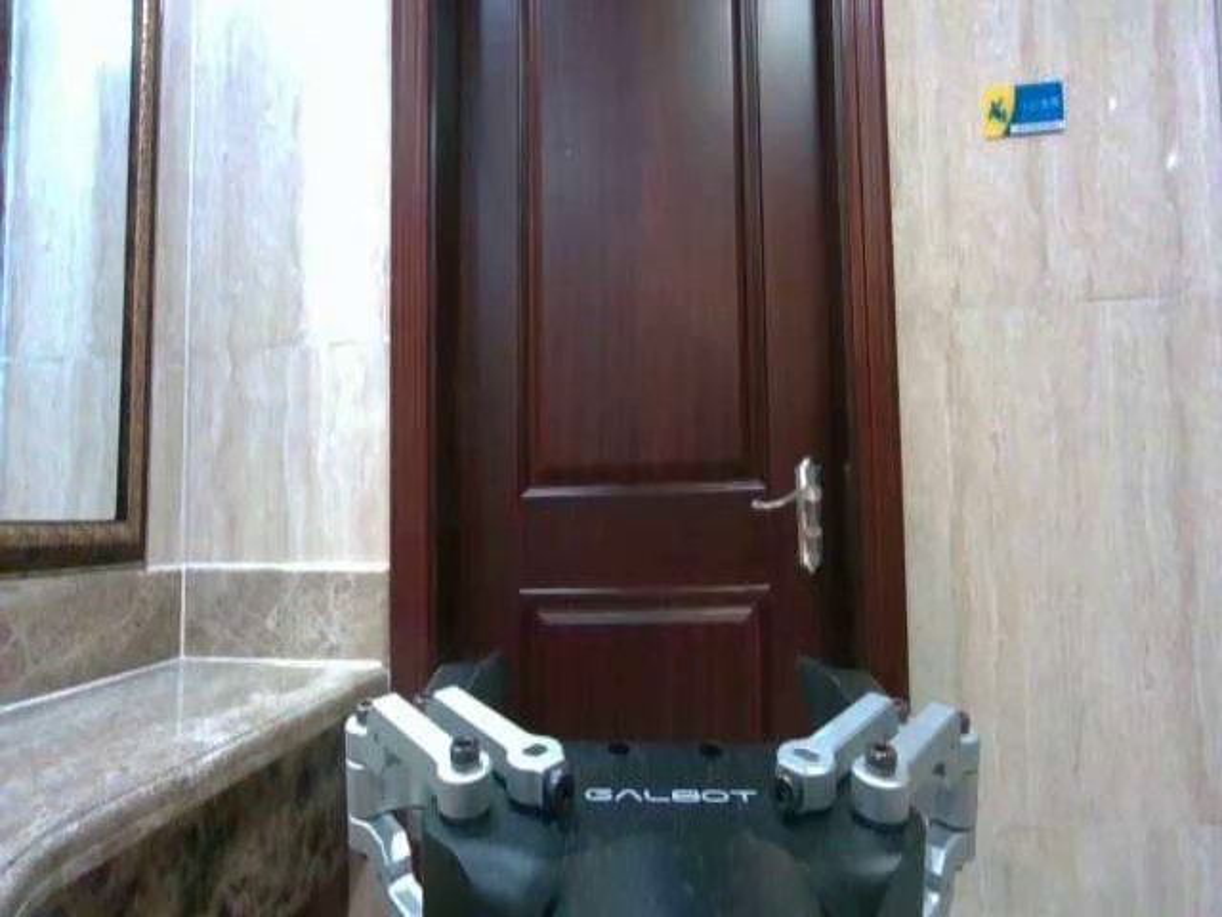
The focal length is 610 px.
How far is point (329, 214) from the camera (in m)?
1.09
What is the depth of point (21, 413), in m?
1.09
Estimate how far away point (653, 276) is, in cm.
112.1
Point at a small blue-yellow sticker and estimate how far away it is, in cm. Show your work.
Location: (1020, 109)
Endpoints: (984, 113), (1063, 105)
Apparent size = √((1063 - 984)² + (113 - 105)²) = 79 px
Actual size ≈ 12.4 cm
Distance = focal length · actual size / apparent size = 610 · 12.4 / 79 = 95.7 cm
